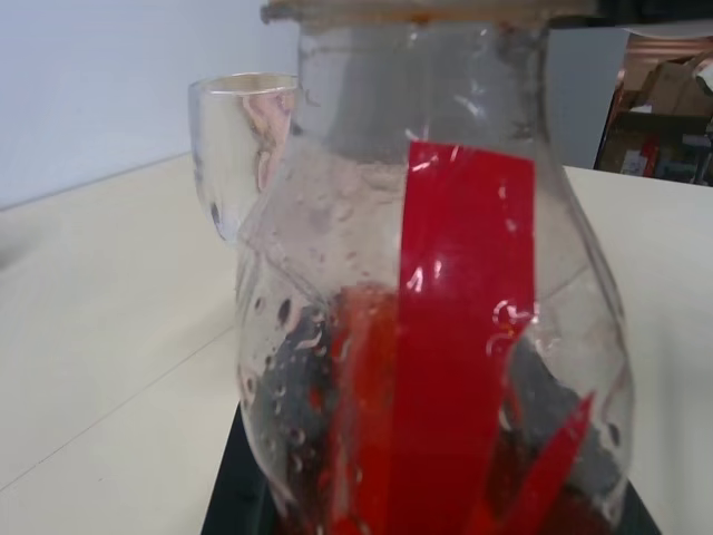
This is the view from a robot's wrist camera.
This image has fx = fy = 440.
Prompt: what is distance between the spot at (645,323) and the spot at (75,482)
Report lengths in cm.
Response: Looks like 37 centimeters.

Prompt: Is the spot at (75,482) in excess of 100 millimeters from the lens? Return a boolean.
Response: True

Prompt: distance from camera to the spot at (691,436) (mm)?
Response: The depth is 239 millimeters.

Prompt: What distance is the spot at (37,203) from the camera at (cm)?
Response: Its depth is about 58 centimeters.

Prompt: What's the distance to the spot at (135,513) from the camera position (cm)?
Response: Close to 21 centimeters.

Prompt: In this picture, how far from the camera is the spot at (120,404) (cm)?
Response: It's 27 centimeters away.

